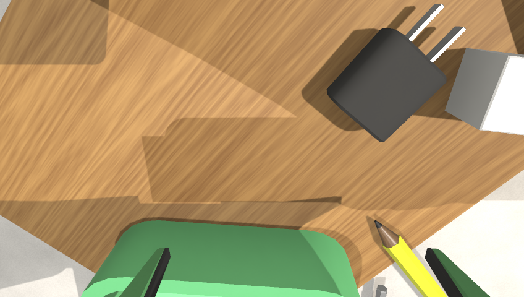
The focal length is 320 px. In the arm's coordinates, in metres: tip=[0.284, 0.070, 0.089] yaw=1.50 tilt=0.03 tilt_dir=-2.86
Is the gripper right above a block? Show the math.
Block: pixel (489, 91)
Spot straight below the gripper: (290, 190)
Offset right in the image ≈ 0.072 m
Offset up in the image ≈ 0.058 m
Image right, in the arm's axes = (cos(yaw), sin(yaw)) = (cos(1.50), sin(1.50)) = (0.071, 0.997)
Image up, in the arm's axes = (-sin(yaw), cos(yaw)) = (-0.997, 0.071)
Move = offset right · image right + offset up · image up = 0.072 · (0.071, 0.997) + 0.058 · (-0.997, 0.071) = (-0.053, 0.076) m
New position = tip + move = (0.284, 0.070) + (-0.053, 0.076) = (0.231, 0.146) m
Distance to move = √((-0.053)² + 0.076²) = 0.093 m
Lined up (within 0.02 m)? 0.093 ≥ 0.02, so no
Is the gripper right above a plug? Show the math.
Plug: pixel (390, 78)
Spot straight below the gripper: (290, 190)
Offset right in the image ≈ 0.036 m
Offset up in the image ≈ 0.063 m
Image right, in the arm's axes = (cos(yaw), sin(yaw)) = (cos(1.50), sin(1.50)) = (0.071, 0.997)
Image up, in the arm's axes = (-sin(yaw), cos(yaw)) = (-0.997, 0.071)
Move = offset right · image right + offset up · image up = 0.036 · (0.071, 0.997) + 0.063 · (-0.997, 0.071) = (-0.060, 0.040) m
New position = tip + move = (0.284, 0.070) + (-0.060, 0.040) = (0.224, 0.110) m
Distance to move = √((-0.060)² + 0.040²) = 0.072 m
Lined up (within 0.02 m)? 0.072 ≥ 0.02, so no
